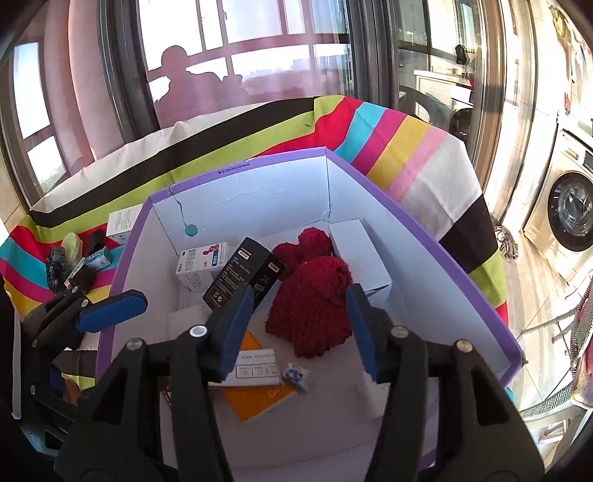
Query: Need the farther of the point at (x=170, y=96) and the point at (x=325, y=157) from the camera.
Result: the point at (x=170, y=96)
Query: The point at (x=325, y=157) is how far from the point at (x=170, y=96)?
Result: 40.3 cm
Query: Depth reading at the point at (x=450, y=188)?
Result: 16.7 cm
